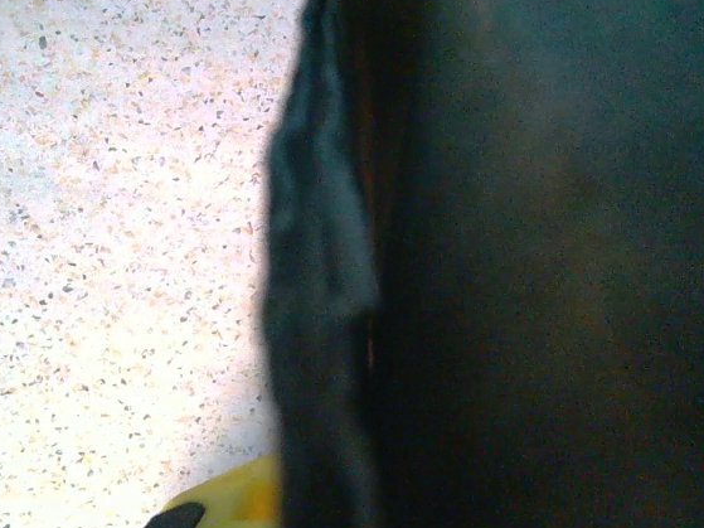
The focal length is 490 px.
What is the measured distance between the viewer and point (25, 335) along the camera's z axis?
0.225 meters

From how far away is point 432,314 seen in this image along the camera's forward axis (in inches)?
8.06

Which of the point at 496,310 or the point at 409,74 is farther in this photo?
the point at 409,74

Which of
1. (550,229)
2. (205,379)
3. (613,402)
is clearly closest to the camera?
(613,402)

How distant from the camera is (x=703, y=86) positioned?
21.8 centimetres

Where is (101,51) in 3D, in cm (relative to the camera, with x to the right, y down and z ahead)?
(-11.3, -9.6, 22.3)

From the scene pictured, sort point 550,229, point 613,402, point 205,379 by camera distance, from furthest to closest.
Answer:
point 205,379 → point 550,229 → point 613,402

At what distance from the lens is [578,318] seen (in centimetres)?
20.1

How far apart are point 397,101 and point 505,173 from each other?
0.060m

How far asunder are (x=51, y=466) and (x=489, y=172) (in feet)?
0.803

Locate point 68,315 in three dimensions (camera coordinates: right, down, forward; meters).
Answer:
(-0.130, 0.024, 0.226)

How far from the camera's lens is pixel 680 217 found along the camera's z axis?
0.206 m

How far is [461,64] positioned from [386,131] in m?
0.050

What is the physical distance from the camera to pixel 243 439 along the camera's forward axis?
0.238 metres

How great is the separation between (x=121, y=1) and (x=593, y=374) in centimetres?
26.0

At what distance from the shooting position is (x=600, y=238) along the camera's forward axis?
20.9 cm

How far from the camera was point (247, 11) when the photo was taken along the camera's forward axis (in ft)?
0.751

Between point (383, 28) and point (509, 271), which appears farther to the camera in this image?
point (383, 28)

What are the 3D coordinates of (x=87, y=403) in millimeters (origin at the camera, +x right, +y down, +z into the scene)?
(-124, 65, 229)

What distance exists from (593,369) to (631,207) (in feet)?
0.242

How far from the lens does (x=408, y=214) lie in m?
0.218

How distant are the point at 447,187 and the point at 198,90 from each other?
0.403 ft
